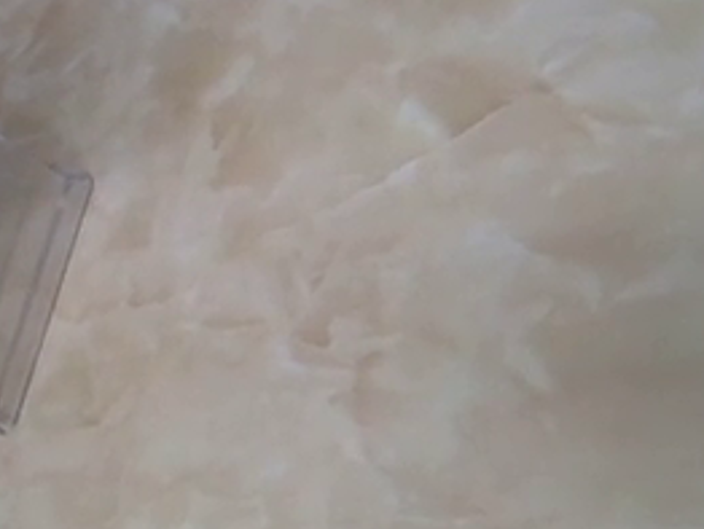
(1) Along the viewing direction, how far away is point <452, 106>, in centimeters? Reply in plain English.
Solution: The range from the camera to point <452, 106> is 33.2 centimeters.
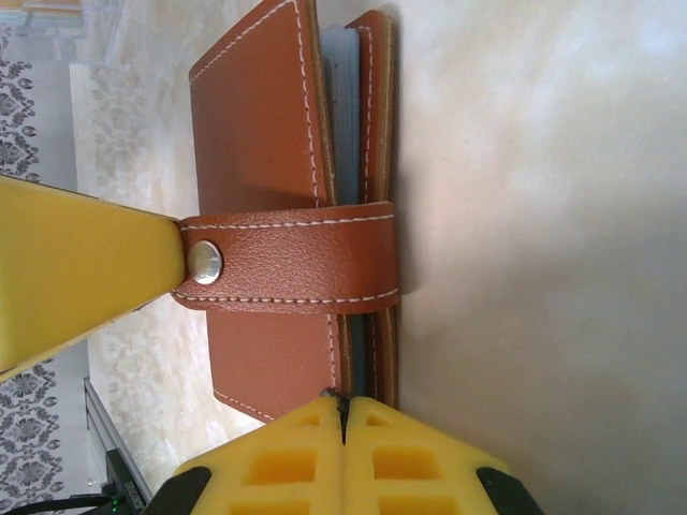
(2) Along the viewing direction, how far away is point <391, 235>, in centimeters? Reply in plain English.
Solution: The range from the camera to point <391, 235> is 8.4 centimeters.
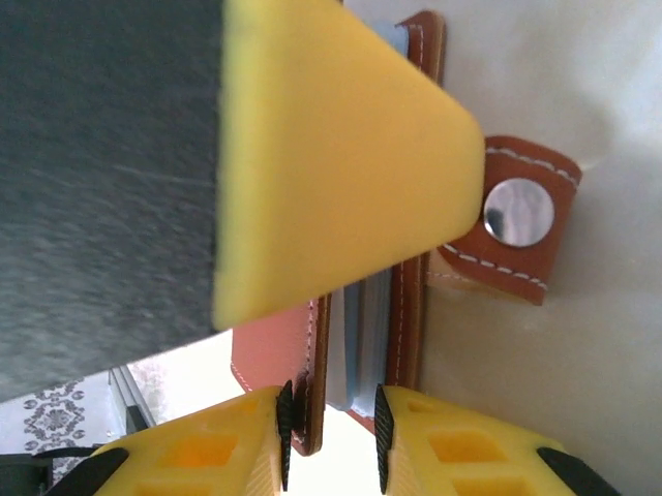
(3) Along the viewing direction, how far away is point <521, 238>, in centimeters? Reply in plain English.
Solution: The range from the camera to point <521, 238> is 6.1 centimeters.
